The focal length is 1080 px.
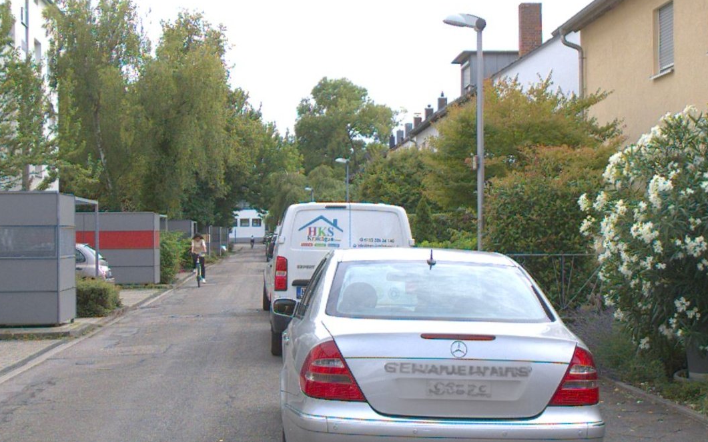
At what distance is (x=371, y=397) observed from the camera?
5.47 m

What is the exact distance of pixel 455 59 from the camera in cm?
4655

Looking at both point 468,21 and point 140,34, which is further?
point 140,34

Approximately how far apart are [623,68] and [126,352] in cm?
1203

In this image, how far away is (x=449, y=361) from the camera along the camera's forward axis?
549cm

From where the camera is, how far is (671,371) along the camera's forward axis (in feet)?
35.0

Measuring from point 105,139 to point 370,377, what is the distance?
46.1m

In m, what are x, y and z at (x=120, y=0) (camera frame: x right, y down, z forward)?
(-10.78, -9.71, 49.42)

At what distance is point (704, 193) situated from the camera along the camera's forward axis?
9631 mm

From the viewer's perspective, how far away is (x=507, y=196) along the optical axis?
15328 millimetres

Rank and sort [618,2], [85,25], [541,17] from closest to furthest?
1. [618,2]
2. [541,17]
3. [85,25]

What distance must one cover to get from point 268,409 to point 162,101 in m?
39.2

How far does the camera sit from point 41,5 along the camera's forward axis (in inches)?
2258

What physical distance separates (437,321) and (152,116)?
44.0 m

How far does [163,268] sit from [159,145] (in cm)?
1396

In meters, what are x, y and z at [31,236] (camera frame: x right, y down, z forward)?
(-5.63, 0.26, 18.66)

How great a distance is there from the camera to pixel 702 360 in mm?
9868

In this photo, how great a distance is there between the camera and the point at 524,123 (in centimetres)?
1864

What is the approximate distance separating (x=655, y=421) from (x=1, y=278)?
43.2 ft

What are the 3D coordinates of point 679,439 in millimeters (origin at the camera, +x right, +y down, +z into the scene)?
(2338, 1495, 7816)

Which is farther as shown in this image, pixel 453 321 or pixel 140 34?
pixel 140 34

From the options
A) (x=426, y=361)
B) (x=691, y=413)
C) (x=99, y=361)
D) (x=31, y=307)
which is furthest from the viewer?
(x=31, y=307)

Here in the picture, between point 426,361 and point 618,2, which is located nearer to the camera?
point 426,361
